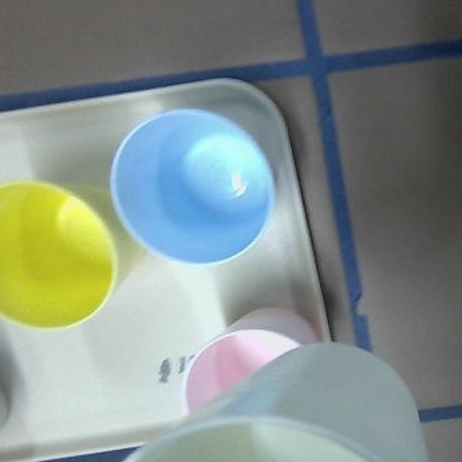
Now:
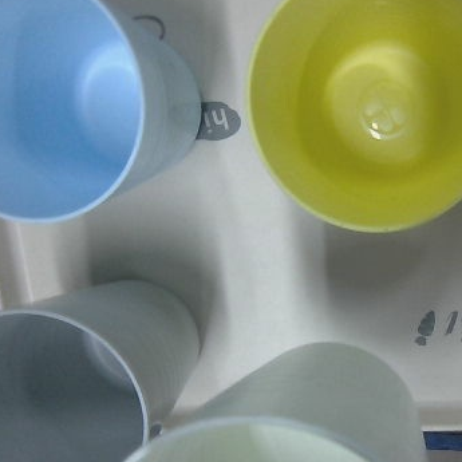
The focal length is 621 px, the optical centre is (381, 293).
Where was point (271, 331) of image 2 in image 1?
[56, 387]
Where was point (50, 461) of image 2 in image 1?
out of view
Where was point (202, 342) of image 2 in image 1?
[10, 402]
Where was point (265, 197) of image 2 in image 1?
hidden
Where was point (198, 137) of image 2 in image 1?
out of view
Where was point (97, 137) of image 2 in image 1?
out of view
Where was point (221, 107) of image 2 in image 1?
out of view
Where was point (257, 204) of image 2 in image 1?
hidden
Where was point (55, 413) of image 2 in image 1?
out of view
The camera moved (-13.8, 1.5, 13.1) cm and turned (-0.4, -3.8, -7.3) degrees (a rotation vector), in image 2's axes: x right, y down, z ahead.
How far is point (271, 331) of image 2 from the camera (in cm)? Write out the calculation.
Same point in image 1: (56, 387)
Lens distortion: small
Corrected for the turn = (56, 387) rotated by (0.4, 3.8, 7.3) degrees = (98, 342)
Parallax in x = 98 - 271 = -173 px
Pixels from centre = 98 - 381 = -283 px
Depth = (focal length * move right - pixels from centre * move ahead) / parallax = (621 * (-13.8) - (-283) * 13.1) / (-173) = (-8569.8 - (-3707.3)) / (-173) = -4862.5 / (-173) = 28.1 cm
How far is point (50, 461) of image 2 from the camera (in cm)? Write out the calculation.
Same point in image 1: out of view, so can't triangulate
Depth by eye: about 23.7 cm
